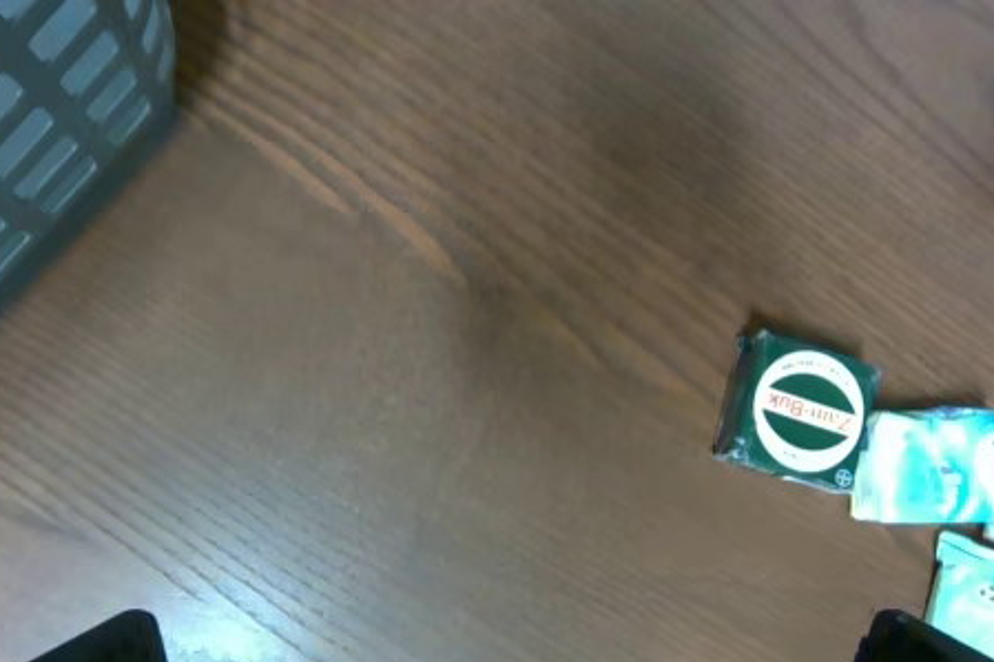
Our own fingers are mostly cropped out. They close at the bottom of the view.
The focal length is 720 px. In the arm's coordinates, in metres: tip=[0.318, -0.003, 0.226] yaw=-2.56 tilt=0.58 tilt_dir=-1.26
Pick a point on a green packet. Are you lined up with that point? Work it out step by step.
Green packet: pixel (802, 388)
Going straight down, the gripper lands at: (412, 526)
Error right in the picture: about 0.175 m
Error up in the picture: about 0.064 m
Picture right, in the arm's axes = (cos(yaw), sin(yaw)) = (cos(-2.56), sin(-2.56)) = (-0.836, -0.549)
Picture up, in the arm's axes = (-sin(yaw), cos(yaw)) = (0.549, -0.836)
Move = error right * picture right + error up * picture up = 0.175 * (-0.836, -0.549) + 0.064 * (0.549, -0.836) = (-0.111, -0.150) m
Target = tip + move = (0.318, -0.003) + (-0.111, -0.150) = (0.207, -0.153) m
Distance to move = sqrt((-0.111)^2 + (-0.150)^2) = 0.187 m
Lined up (within 0.02 m)? 0.187 >= 0.02, so no
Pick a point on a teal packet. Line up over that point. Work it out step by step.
Teal packet: pixel (935, 474)
Going straight down, the gripper lands at: (412, 526)
Error right in the picture: about 0.239 m
Error up in the picture: about 0.026 m
Picture right, in the arm's axes = (cos(yaw), sin(yaw)) = (cos(-2.56), sin(-2.56)) = (-0.836, -0.549)
Picture up, in the arm's axes = (-sin(yaw), cos(yaw)) = (0.549, -0.836)
Move = error right * picture right + error up * picture up = 0.239 * (-0.836, -0.549) + 0.026 * (0.549, -0.836) = (-0.186, -0.153) m
Target = tip + move = (0.318, -0.003) + (-0.186, -0.153) = (0.132, -0.156) m
Distance to move = sqrt((-0.186)^2 + (-0.153)^2) = 0.241 m
Already lined up (within 0.02 m)? 0.241 >= 0.02, so no
